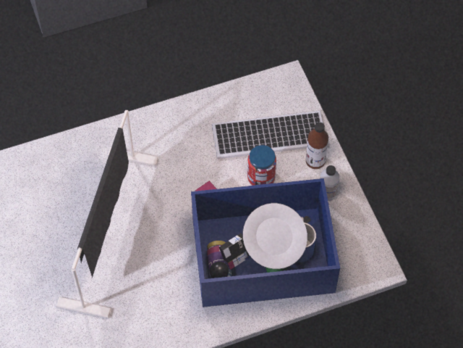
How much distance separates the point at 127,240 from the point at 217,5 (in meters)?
1.741

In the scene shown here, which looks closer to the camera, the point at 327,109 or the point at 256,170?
the point at 256,170

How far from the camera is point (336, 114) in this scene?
462.2 centimetres

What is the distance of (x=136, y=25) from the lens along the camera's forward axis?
4.854 meters

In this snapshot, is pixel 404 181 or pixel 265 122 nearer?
pixel 265 122

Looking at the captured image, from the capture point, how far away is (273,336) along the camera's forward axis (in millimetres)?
4130

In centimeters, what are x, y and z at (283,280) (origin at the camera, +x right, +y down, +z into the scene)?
(14.9, 30.8, 325.8)

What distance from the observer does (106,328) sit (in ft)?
10.885

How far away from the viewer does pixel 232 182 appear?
140.53 inches

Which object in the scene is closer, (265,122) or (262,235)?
(262,235)

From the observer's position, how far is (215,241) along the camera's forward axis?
3388mm

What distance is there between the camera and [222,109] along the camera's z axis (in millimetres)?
3709

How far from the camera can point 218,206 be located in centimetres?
343.7

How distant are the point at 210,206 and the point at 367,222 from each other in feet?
1.615

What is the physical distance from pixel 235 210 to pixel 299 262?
0.254 m

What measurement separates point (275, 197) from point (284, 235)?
0.142 meters

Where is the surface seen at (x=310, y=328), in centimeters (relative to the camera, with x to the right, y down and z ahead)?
(29.1, 56.7, 414.5)
